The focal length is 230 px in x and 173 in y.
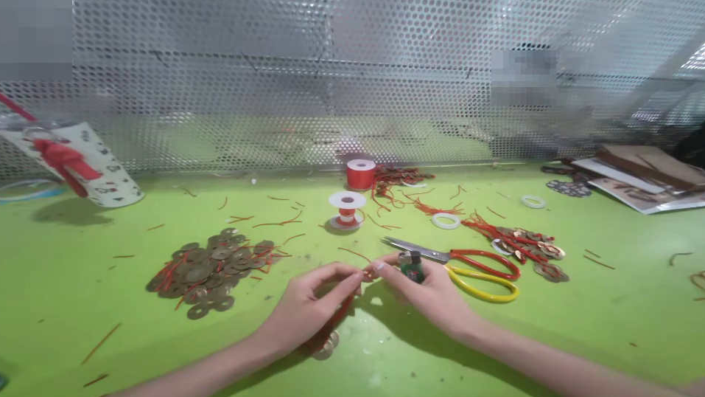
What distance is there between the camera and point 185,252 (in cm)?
34.3

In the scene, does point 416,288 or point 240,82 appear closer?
point 416,288

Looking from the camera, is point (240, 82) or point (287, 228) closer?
point (287, 228)

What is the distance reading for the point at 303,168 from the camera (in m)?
0.610

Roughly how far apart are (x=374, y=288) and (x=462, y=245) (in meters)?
0.183

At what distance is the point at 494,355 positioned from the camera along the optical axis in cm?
18.4

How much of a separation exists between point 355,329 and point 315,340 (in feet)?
0.146

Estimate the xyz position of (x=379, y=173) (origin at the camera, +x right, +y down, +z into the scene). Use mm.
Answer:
(71, -85, 601)

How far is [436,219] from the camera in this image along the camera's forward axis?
42.8 cm

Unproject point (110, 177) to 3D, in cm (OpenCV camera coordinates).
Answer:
(-40.1, -4.5, 41.5)

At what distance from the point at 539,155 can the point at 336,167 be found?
0.685 m

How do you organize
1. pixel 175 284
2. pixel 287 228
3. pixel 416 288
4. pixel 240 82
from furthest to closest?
pixel 240 82 > pixel 287 228 > pixel 175 284 > pixel 416 288

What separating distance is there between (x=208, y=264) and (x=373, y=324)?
0.800ft

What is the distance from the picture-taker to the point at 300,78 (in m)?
0.700

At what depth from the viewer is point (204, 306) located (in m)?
0.268

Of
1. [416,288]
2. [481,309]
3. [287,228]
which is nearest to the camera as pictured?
[416,288]

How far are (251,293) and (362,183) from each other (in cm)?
34.9

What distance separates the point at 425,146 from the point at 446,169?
227 mm

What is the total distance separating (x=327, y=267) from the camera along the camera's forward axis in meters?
0.242

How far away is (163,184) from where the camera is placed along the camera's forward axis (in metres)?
0.524

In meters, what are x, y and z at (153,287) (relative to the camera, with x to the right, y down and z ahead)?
(-0.250, 0.150, 0.291)

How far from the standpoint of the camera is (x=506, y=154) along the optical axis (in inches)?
30.34
